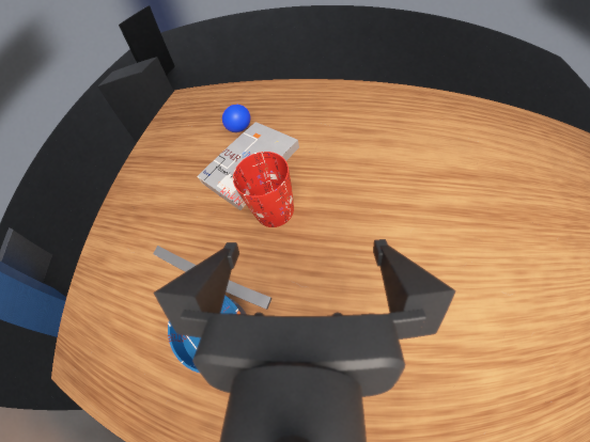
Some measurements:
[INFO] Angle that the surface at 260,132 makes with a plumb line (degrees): 90 degrees
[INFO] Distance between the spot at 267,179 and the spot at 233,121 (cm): 16cm
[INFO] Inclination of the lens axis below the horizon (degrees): 61 degrees
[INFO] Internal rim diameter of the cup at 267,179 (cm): 7cm
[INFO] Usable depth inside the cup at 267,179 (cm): 9cm
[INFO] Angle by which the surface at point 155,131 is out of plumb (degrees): 90 degrees
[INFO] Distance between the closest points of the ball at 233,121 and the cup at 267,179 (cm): 15cm
